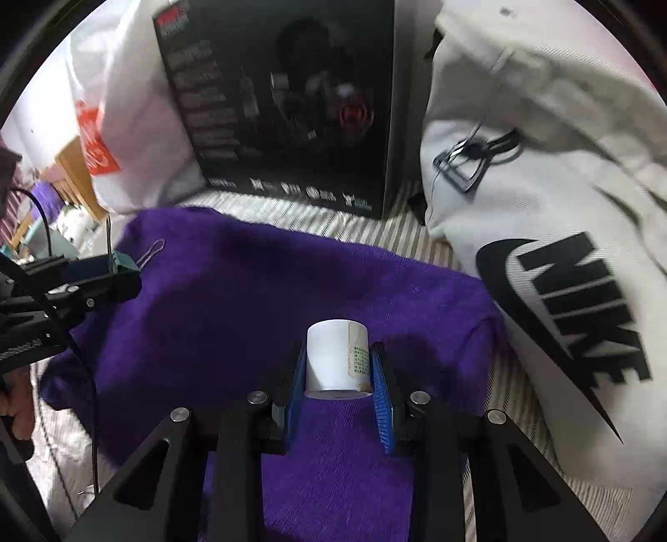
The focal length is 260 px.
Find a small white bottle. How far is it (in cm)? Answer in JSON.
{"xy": [335, 358], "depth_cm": 10.0}
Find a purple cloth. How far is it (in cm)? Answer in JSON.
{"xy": [250, 283], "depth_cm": 18.7}
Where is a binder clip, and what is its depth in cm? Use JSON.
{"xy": [123, 260], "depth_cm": 12.6}
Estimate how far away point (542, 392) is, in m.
0.109
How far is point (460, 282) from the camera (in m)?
0.142
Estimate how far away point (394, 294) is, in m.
0.160
